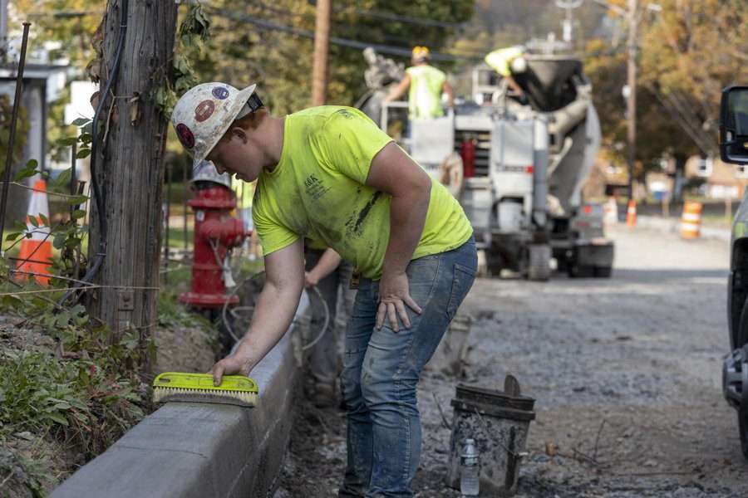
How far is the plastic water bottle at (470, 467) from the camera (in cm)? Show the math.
Endpoints: (469, 438), (469, 497)
Actual size ≈ 27.9 cm
Size in the image = 497 - 438 = 59 px
Focal length ≈ 2090 px
Distance = focal length × actual size / size in the image = 2090 × 27.9 / 59 = 988.3 cm
